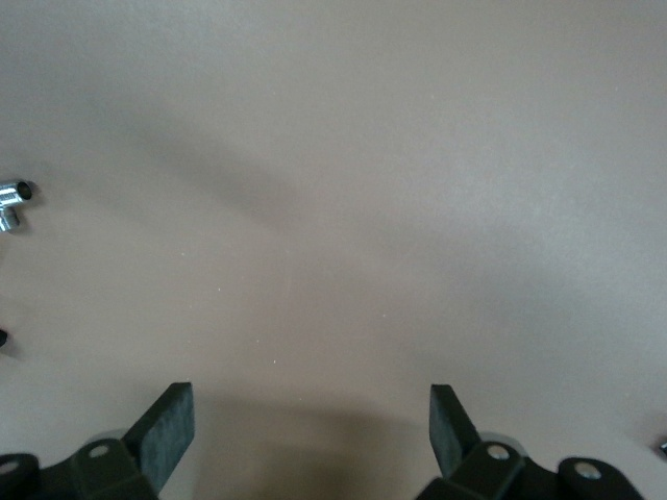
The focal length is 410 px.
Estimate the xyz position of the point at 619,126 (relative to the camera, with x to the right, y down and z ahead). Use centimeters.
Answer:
(21.9, -9.9, 31.0)

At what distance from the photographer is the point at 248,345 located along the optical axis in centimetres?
36.8

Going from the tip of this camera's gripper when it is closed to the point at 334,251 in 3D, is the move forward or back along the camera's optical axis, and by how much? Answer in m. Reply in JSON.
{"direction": "forward", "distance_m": 0.176}

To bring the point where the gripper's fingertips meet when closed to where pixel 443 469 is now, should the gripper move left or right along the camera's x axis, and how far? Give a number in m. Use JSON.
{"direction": "right", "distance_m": 0.045}

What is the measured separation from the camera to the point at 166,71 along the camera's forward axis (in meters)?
0.29

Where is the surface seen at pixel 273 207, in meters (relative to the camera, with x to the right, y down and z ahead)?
(-0.051, -0.038, 0.328)

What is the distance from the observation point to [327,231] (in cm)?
33.5

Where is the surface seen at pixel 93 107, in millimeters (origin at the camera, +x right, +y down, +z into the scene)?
(-184, -111, 302)

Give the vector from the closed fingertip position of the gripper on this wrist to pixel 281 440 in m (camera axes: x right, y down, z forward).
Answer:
(-0.045, 0.124, 0.239)

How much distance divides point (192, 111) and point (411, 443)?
36.6 cm

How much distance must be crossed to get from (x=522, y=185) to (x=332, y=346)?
0.696 feet

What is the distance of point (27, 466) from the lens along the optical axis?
97 millimetres

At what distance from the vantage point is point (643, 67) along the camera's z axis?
29.6 centimetres

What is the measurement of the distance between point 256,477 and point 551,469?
0.30m

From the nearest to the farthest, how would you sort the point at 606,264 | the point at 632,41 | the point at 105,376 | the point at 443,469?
the point at 443,469 < the point at 632,41 < the point at 606,264 < the point at 105,376

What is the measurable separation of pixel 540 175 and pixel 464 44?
0.12 meters

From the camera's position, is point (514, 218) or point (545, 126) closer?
point (545, 126)

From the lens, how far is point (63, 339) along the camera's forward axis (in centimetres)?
36.4

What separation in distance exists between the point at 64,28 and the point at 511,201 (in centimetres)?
35.9

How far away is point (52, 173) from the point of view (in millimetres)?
317

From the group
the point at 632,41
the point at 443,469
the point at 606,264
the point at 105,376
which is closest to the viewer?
the point at 443,469

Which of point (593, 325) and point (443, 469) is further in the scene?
point (593, 325)

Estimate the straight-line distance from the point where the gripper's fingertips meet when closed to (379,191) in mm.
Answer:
201

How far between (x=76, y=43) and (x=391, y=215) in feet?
0.87

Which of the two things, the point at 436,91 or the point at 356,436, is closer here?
the point at 436,91

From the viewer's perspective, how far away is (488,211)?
331mm

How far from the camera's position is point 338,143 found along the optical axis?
312mm
